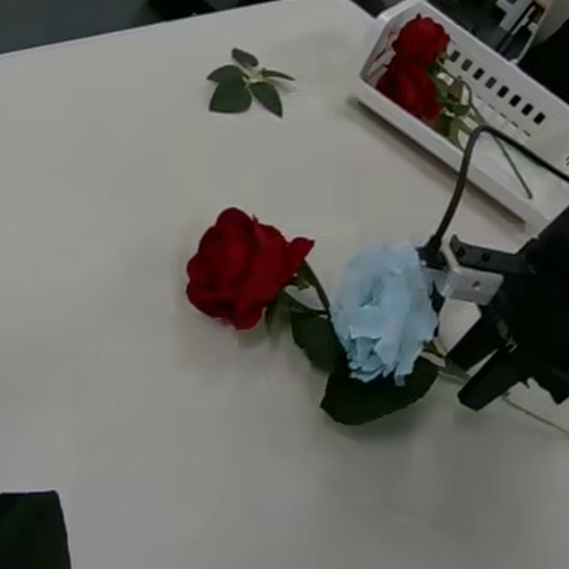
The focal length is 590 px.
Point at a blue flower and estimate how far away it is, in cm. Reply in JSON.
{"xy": [382, 312], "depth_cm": 42.0}
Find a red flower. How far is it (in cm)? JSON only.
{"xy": [235, 268], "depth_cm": 40.4}
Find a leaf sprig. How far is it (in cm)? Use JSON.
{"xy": [235, 89], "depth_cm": 67.0}
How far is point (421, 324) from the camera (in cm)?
42.0
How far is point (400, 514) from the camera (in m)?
0.397
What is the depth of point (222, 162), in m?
0.573
